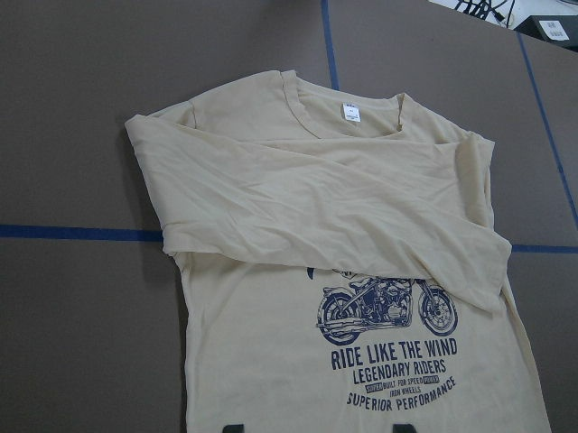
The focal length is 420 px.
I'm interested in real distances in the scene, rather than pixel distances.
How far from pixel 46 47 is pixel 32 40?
0.043 feet

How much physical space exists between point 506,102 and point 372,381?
49.3cm

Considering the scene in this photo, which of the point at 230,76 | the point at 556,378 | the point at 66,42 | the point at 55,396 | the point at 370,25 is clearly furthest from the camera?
the point at 370,25

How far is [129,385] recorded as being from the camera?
31.9 cm

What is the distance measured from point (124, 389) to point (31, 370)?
0.215 feet

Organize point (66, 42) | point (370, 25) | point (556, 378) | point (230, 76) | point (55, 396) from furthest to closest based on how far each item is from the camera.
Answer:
point (370, 25), point (556, 378), point (230, 76), point (66, 42), point (55, 396)

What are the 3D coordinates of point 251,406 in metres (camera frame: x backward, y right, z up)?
(-0.349, -0.031, -0.156)

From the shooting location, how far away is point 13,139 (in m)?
0.344

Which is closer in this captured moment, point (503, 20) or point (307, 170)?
point (307, 170)

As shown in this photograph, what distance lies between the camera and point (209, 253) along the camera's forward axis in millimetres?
354

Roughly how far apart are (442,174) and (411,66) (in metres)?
0.169

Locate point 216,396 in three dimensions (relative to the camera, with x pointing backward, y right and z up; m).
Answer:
(-0.340, -0.059, -0.144)

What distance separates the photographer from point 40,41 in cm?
38.2

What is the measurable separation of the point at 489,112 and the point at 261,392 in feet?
1.706

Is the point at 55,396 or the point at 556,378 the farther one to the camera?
the point at 556,378

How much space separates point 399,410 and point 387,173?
0.256 metres

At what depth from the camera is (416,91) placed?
57.4cm

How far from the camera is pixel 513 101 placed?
662mm

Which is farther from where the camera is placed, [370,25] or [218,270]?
[370,25]

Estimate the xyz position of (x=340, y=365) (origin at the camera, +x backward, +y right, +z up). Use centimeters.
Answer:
(-39.3, 4.7, -13.8)

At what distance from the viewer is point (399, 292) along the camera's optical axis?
1.477 feet

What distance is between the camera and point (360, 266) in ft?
1.431

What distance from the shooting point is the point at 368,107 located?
0.521 meters
